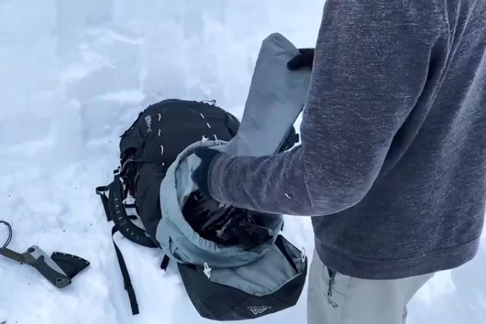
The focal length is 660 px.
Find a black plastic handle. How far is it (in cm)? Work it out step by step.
Location: (51, 273)
Opposite edges: (34, 261), (67, 285)
Apparent size = sqrt((67 - 34)^2 + (285 - 261)^2) = 41 px
Actual size: about 10.0 cm
Distance = focal length * actual size / apparent size = 660 * 10.0 / 41 = 161.0 cm
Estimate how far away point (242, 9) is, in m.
2.262
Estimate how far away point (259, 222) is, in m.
1.642
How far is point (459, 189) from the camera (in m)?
1.083
